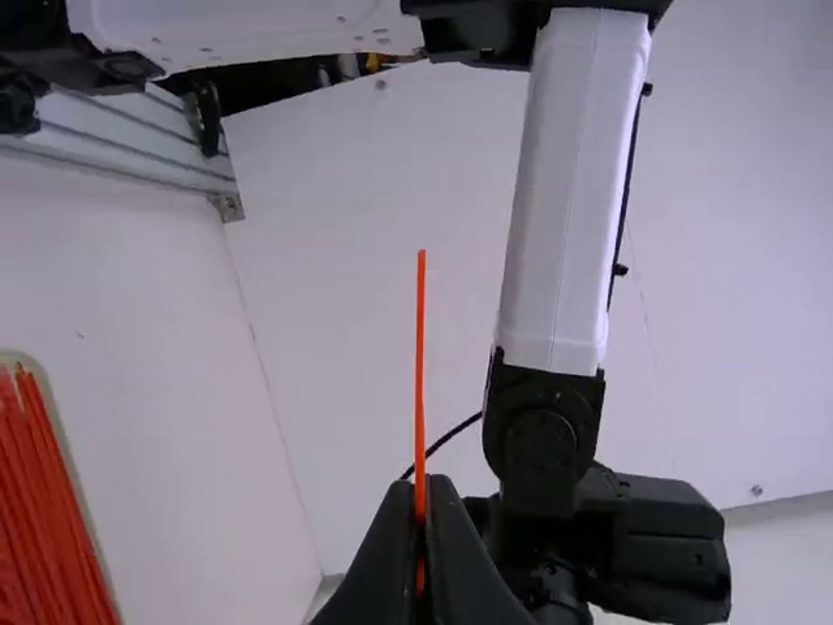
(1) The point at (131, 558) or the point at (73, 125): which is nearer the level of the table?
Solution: The point at (131, 558).
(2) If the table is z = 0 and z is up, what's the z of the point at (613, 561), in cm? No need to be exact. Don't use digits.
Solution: Forty-one centimetres.
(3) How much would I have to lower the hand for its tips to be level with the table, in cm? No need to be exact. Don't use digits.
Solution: Thirty-five centimetres.
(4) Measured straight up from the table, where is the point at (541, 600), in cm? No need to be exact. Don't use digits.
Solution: Thirty-seven centimetres.
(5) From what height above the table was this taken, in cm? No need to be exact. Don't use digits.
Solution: Thirty-seven centimetres.
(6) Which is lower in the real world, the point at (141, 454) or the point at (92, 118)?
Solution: The point at (141, 454).
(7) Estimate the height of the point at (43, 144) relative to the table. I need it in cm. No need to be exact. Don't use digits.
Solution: Three centimetres.
